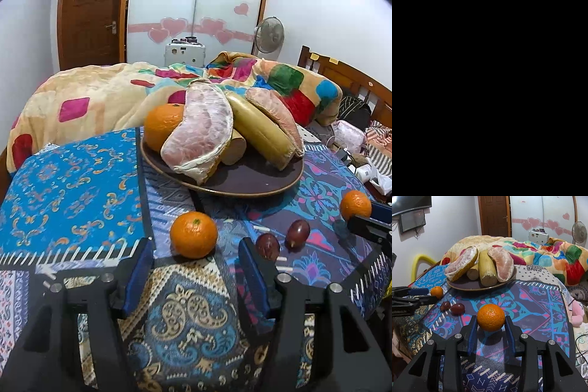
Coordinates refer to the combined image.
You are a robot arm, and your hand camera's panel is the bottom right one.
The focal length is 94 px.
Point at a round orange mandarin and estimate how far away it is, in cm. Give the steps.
Position in the image: (491, 317)
Edge pixels: (477, 317), (505, 317)
Apparent size = 505 - 477 = 28 px
Real size: about 3.4 cm
Depth = focal length * real size / apparent size = 94 * 3.4 / 28 = 11.4 cm
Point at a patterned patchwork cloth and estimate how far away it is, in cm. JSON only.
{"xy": [538, 301], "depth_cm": 17.1}
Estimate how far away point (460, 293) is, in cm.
21.0
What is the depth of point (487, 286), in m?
0.201
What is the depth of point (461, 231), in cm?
166.0
